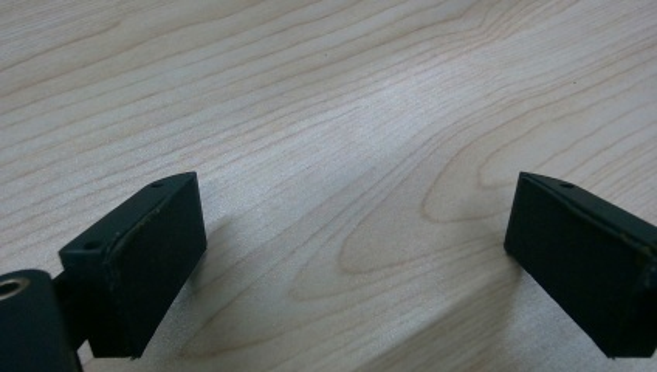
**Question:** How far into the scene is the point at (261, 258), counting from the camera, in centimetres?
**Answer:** Around 9.4 cm

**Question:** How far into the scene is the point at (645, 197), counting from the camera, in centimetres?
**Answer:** Around 10.8 cm

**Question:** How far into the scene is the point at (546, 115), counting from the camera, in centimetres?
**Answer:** Around 12.0 cm

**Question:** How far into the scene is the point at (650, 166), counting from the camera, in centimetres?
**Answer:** Around 11.3 cm

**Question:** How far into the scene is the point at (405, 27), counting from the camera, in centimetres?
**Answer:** Around 13.7 cm

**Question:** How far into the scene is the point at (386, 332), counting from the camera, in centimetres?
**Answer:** Around 8.7 cm

